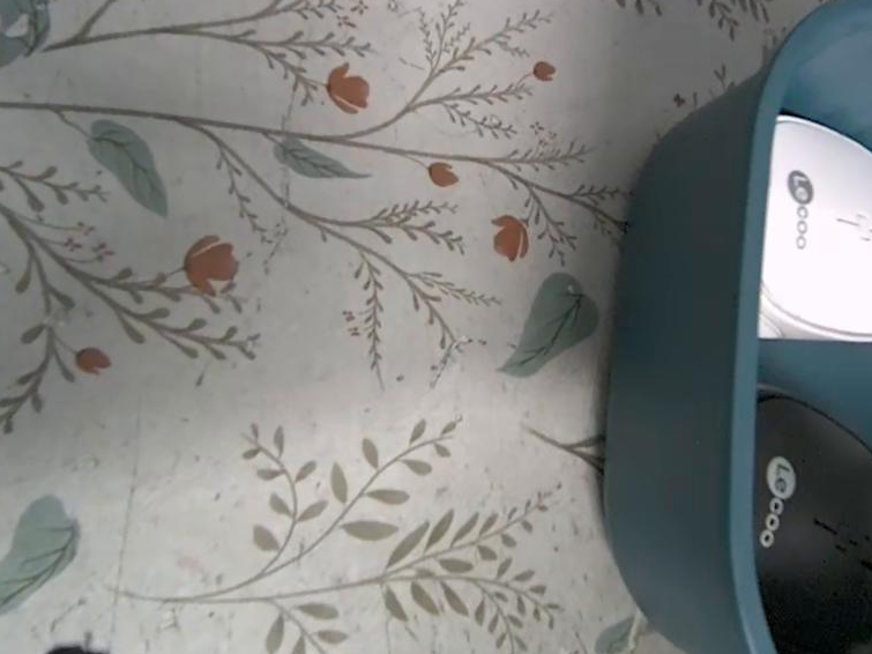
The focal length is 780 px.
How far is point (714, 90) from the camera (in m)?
0.246
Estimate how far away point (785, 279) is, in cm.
20.5
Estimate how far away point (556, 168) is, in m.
0.217
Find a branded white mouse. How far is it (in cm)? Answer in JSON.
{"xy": [833, 236], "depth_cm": 21.1}
